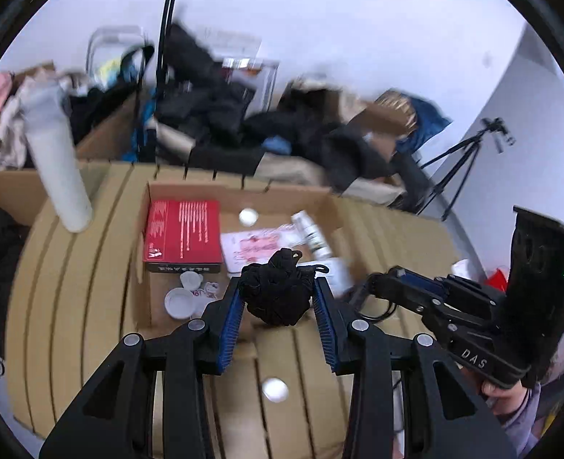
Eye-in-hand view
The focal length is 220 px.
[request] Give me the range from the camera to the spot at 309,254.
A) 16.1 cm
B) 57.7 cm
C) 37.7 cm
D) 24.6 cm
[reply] C) 37.7 cm
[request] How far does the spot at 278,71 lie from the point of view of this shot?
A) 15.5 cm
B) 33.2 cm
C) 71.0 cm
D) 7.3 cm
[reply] C) 71.0 cm
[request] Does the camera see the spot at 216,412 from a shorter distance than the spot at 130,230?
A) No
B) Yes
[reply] B) Yes
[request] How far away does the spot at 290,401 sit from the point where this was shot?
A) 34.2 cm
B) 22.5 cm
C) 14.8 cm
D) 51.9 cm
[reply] B) 22.5 cm
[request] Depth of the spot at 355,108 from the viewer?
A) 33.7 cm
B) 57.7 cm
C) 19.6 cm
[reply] B) 57.7 cm
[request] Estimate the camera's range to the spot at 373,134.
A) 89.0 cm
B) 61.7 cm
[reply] B) 61.7 cm
